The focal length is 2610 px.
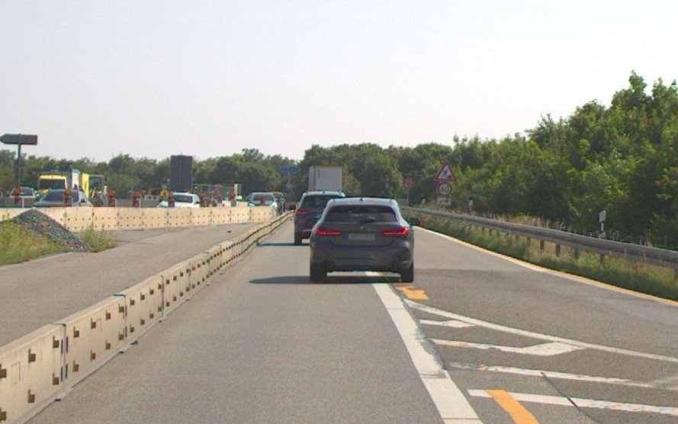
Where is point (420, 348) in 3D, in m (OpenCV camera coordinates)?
(0.79, 1.31, 25.30)

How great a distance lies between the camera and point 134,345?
2273 centimetres

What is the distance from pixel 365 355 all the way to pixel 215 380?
354 cm

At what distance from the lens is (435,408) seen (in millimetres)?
18343

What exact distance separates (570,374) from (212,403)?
14.8 ft

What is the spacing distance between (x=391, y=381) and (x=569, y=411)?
3.00 meters

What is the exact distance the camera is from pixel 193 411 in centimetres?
1766

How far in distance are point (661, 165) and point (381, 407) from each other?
195 feet

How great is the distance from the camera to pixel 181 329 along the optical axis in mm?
28297

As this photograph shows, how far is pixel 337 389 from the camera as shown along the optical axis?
19.8 metres

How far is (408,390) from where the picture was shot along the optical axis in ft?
65.4

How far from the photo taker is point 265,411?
699 inches

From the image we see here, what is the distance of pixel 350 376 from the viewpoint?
69.8 feet

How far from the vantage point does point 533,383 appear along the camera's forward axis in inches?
821

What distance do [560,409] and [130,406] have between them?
2.99m

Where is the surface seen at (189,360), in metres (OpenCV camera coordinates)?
(-1.33, 1.31, 23.16)

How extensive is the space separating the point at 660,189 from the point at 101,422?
61.3 m

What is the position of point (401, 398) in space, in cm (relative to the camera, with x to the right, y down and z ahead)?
(45, 135, 1900)
